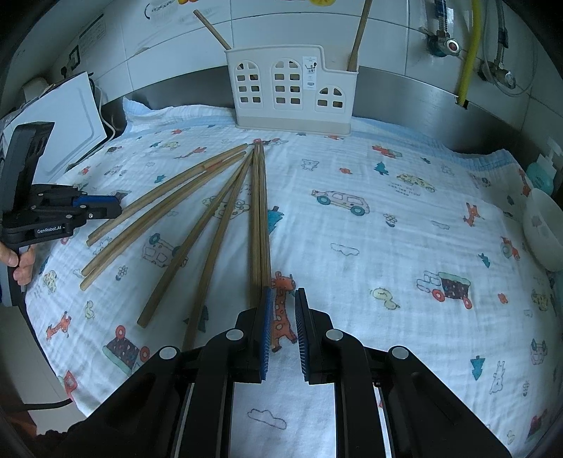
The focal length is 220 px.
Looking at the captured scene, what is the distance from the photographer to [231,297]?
137 mm

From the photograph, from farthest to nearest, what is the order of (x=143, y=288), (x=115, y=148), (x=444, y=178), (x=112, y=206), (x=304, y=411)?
(x=115, y=148), (x=444, y=178), (x=112, y=206), (x=143, y=288), (x=304, y=411)

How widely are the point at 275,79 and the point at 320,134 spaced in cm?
10.9

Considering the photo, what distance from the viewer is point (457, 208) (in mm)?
186

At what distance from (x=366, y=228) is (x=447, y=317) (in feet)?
0.327

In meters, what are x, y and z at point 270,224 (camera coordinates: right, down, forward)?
(-0.008, -0.012, 0.176)

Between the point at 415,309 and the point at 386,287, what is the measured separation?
27mm

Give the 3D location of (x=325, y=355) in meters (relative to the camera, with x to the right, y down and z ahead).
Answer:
(0.015, 0.040, 0.065)

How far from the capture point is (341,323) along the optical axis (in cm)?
12.2

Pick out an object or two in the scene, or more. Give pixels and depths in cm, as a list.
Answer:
- holder (291, 88): 25.2 cm

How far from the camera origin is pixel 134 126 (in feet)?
1.393

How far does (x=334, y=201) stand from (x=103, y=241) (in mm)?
245

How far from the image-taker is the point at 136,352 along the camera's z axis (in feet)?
0.353

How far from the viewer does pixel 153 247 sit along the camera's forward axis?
0.549ft

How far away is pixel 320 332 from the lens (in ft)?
0.249

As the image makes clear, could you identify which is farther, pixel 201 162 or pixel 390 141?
pixel 390 141

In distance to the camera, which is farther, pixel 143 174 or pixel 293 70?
pixel 143 174

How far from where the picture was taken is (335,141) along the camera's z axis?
284 millimetres
